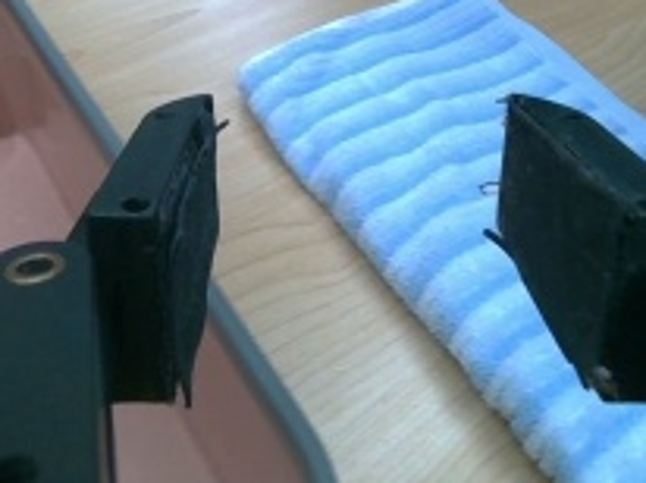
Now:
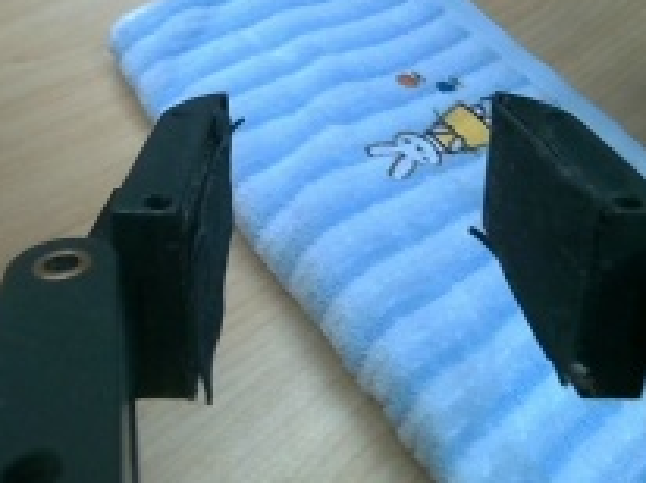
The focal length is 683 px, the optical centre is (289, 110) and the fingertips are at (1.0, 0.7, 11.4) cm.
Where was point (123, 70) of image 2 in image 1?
[252, 106]
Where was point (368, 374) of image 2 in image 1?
[496, 390]
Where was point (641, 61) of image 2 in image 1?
out of view
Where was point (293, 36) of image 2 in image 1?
[405, 80]
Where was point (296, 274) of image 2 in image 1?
[424, 298]
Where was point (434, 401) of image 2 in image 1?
[561, 416]
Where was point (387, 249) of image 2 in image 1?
[507, 278]
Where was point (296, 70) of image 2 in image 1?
[410, 112]
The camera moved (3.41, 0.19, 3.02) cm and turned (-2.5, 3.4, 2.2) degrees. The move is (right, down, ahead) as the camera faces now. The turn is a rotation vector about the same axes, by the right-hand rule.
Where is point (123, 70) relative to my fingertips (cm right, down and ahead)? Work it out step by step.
Match in image 1: (252, 106)
Lens distortion: small
With the camera's turn undone = (252, 106) rotated by (2.5, -3.4, -2.2) degrees = (210, 78)
Parallax in x = 210 - 123 = 87 px
Pixels from centre = 210 - 289 = -79 px
Depth = (focal length * move right - pixels from centre * move ahead) / parallax = (683 * 3.41 - (-79) * 3.02) / 87 = (2329.03 - (-238.58)) / 87 = 2567.61 / 87 = 29.5 cm
Right of the camera = (x - centre x) * depth / focal length = (123 - 289) * 29.5 / 683 = -7.2 cm
Down from the camera = (y - centre y) * depth / focal length = (70 - 110) * 29.5 / 683 = -1.7 cm
From the fingertips = (right, down, depth) - fingertips = (-7.2, -1.7, 29.5) - (1.0, 0.7, 11.4) = (-8.2, -2.4, 18.1) cm
If I closed now, would that point be between the fingertips? no
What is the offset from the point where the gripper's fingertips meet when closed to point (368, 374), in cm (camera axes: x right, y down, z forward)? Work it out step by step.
Match in image 1: (496, 390)
Lens distortion: small
With the camera's turn undone = (496, 390) rotated by (2.5, -3.4, -2.2) degrees = (459, 345)
Parallax in x = 459 - 368 = 91 px
Pixels from centre = 459 - 289 = 170 px
Depth = (focal length * move right - pixels from centre * move ahead) / parallax = (683 * 3.41 - 170 * 3.02) / 91 = (2329.03 - 513.4) / 91 = 1815.63 / 91 = 20.0 cm
Right of the camera = (x - centre x) * depth / focal length = (368 - 289) * 20.0 / 683 = 2.3 cm
Down from the camera = (y - centre y) * depth / focal length = (374 - 110) * 20.0 / 683 = 7.7 cm
From the fingertips = (right, down, depth) - fingertips = (2.3, 7.7, 20.0) - (1.0, 0.7, 11.4) = (1.3, 7.0, 8.6) cm
If I closed now, would that point be between the fingertips? no
